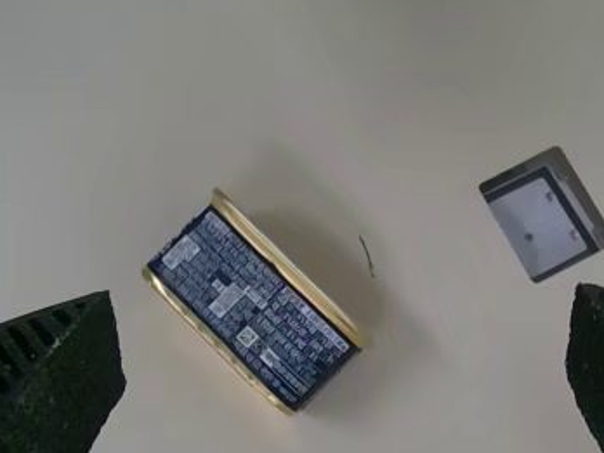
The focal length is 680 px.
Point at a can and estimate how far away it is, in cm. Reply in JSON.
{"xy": [250, 311], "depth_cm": 29.1}
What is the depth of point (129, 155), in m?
0.357
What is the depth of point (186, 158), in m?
0.358
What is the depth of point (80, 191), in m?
0.352
